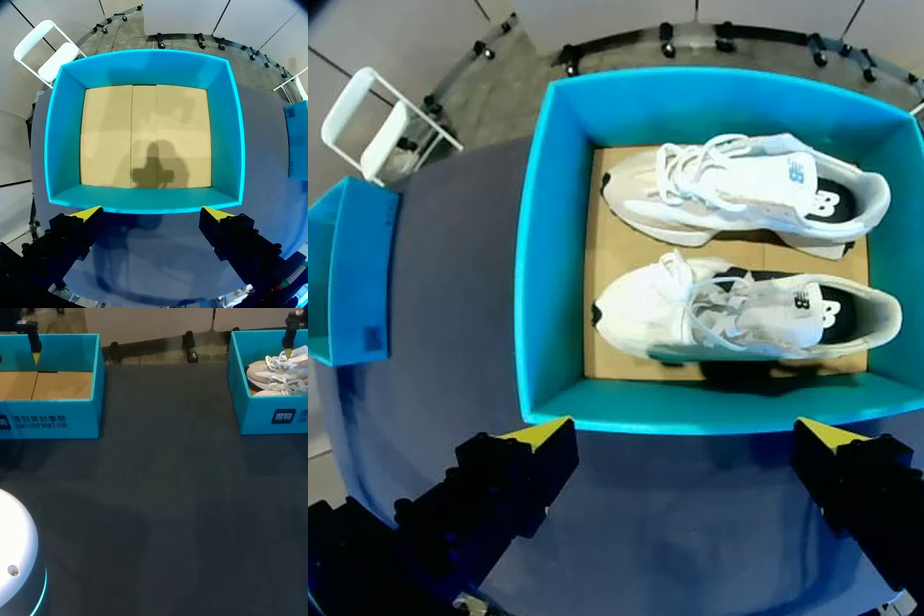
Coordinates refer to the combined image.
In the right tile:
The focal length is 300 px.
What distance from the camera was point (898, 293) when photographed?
0.22 m

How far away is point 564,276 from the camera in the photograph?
0.30 m

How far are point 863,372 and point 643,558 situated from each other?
1.364ft

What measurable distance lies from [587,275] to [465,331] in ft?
0.68

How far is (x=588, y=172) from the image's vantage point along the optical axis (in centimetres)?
34.7

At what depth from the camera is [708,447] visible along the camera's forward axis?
326 millimetres

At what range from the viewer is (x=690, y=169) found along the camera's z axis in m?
0.23

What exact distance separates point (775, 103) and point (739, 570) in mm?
626

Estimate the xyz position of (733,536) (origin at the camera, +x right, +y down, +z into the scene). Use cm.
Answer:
(14.5, 32.7, 31.5)

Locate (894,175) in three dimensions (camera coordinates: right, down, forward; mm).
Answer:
(291, -153, 200)

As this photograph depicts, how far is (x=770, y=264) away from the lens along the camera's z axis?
307mm

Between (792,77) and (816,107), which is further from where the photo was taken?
(816,107)

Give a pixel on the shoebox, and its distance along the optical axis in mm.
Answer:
(544, 247), 251 mm

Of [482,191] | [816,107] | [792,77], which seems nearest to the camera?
[792,77]

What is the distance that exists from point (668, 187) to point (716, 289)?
100 millimetres

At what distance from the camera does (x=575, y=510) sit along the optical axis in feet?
1.20

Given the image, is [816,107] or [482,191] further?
[482,191]

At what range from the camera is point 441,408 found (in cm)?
41.7
